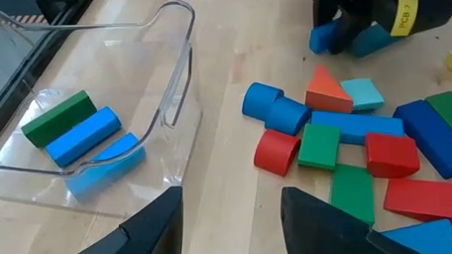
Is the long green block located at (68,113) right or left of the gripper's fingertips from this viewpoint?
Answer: Left
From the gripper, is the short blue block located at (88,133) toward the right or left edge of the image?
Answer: Left
